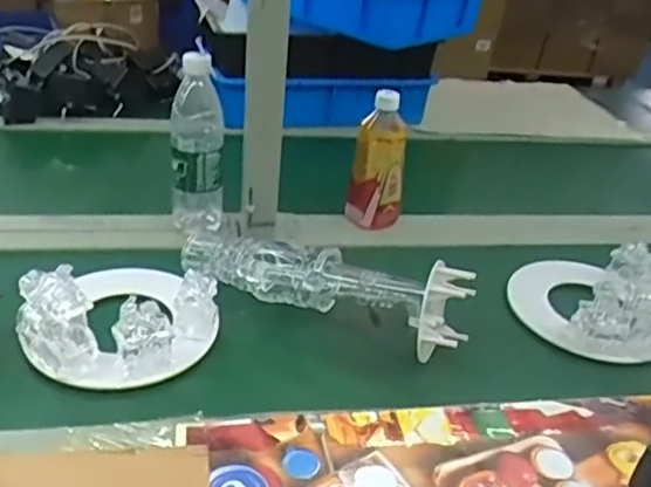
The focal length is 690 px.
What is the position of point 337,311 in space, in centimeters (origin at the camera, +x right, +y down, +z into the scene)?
(1.3, 7.4, 75.3)

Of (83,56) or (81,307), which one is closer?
(81,307)

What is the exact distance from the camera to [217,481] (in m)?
0.563

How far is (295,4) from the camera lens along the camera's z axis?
1.145m

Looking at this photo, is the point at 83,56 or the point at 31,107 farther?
the point at 83,56

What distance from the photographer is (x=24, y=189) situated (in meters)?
1.235

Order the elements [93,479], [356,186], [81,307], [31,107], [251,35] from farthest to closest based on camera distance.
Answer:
[31,107] > [356,186] > [251,35] > [81,307] > [93,479]

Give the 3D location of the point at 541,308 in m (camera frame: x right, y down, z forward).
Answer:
(0.247, 0.074, 0.793)

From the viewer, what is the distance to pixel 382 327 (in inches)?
29.51

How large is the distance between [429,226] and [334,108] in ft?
1.213

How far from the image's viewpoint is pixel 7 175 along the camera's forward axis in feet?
3.988

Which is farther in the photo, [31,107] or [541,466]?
[31,107]

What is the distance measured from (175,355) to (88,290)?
15.6cm

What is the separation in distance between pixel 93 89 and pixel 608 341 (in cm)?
88.4

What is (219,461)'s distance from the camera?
578 millimetres

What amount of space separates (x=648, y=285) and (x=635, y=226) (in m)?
0.338

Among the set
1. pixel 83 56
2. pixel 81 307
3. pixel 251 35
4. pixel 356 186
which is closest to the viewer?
pixel 81 307

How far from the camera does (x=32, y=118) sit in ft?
3.619

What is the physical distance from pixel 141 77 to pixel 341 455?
2.722 ft

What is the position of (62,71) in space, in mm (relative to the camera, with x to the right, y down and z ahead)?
(-426, -278, 1125)

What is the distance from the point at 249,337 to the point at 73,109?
23.35 inches

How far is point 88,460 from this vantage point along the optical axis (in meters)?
0.566

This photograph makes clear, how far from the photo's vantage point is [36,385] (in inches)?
27.11
